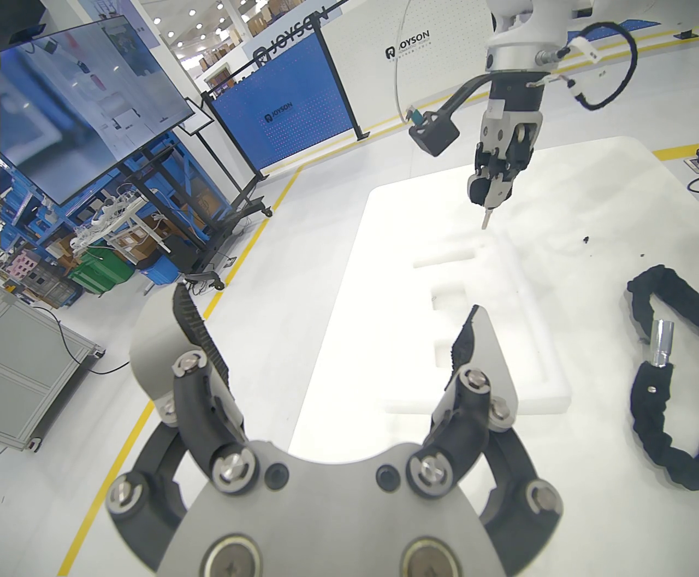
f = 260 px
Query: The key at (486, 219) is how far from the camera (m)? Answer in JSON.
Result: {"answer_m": 0.40}
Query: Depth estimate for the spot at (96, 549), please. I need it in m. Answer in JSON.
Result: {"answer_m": 1.04}
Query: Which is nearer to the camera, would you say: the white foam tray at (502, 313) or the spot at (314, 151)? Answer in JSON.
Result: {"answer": "white foam tray at (502, 313)"}
